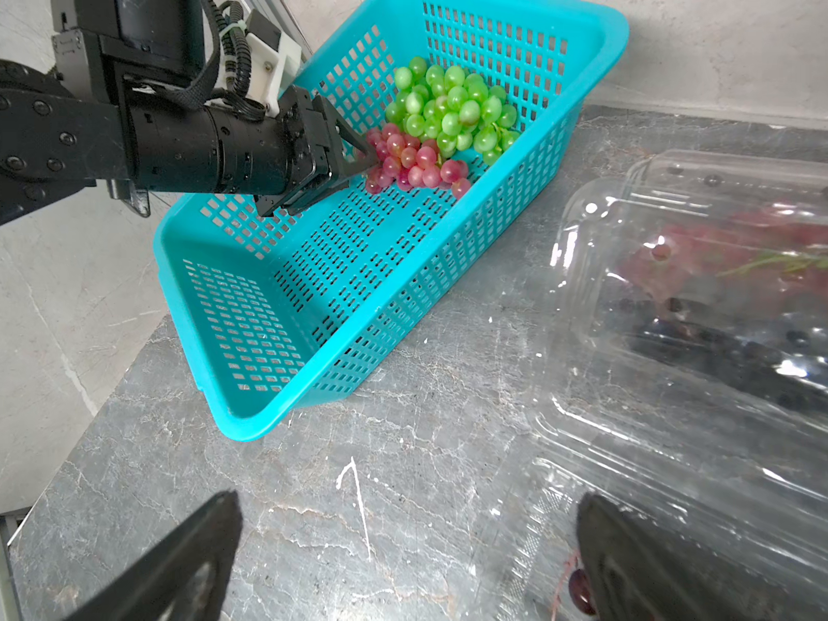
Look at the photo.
Must the jaws be moved left so they line up with the teal basket at (295, 298)? Format: JSON
=> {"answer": true}
What is the remaining forward travel for the fingers to reach the teal basket at (295, 298)? Report lengths in inches. Roughly is fine. Format: JSON
=> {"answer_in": 11}
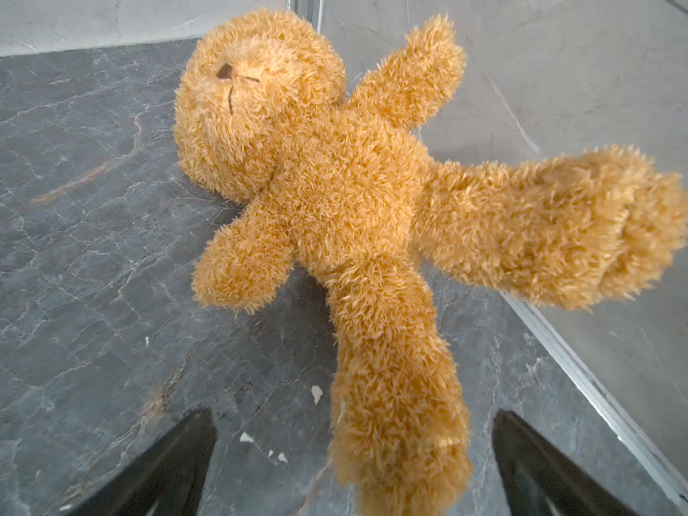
Must the jaws be moved left so they line up with the tan plush teddy bear at (566, 231)? Format: JSON
=> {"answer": false}
What is the remaining forward travel for the fingers to reach the tan plush teddy bear at (566, 231)? Report lengths in inches. Roughly is fine. Format: JSON
=> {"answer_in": 2}
